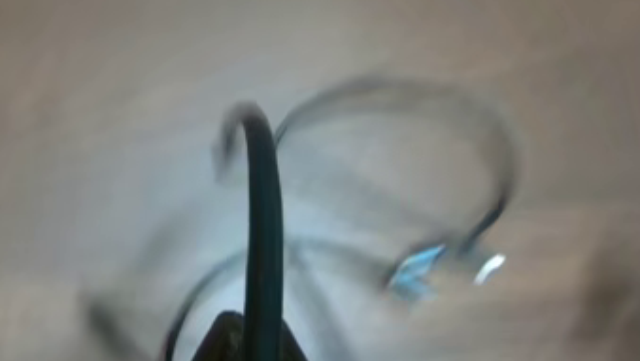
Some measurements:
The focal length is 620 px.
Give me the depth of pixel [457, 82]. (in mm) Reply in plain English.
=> I'd estimate 473mm.
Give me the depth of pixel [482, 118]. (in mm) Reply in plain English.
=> Pixel [482, 118] sits about 471mm away.
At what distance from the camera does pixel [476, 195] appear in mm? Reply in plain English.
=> It's about 456mm away.
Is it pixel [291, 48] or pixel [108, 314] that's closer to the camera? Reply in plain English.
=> Closer: pixel [108, 314]
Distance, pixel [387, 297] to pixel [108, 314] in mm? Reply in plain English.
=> About 182mm.
